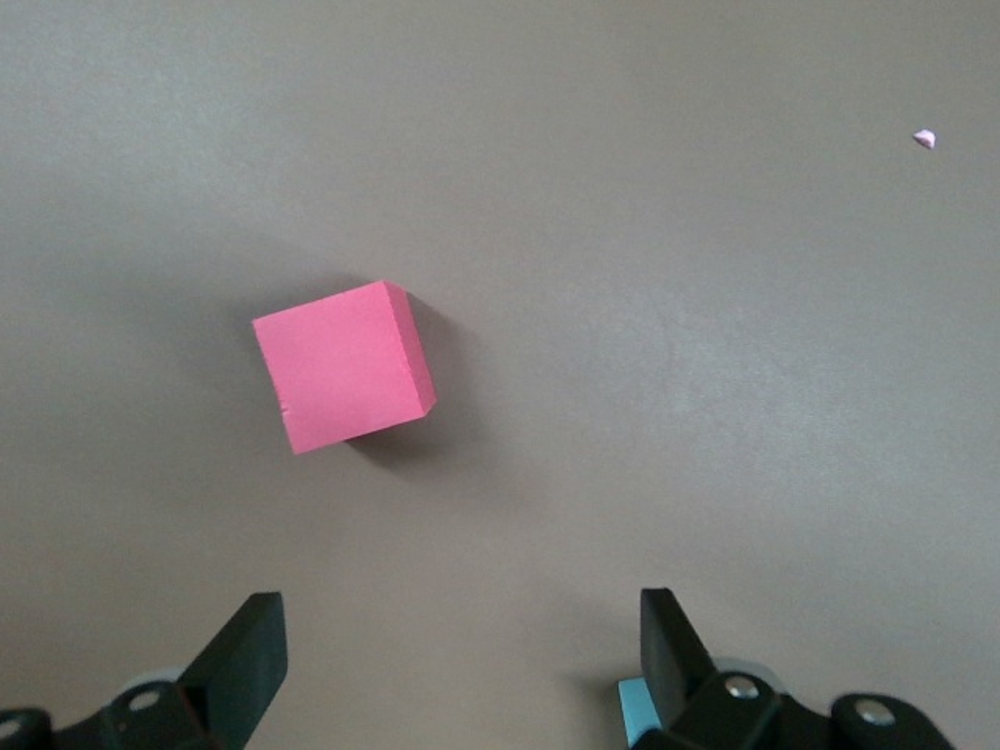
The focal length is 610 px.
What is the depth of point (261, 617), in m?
0.13
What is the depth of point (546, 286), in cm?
31.0
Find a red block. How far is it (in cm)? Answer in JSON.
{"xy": [344, 366], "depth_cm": 25.3}
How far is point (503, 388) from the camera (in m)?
0.32
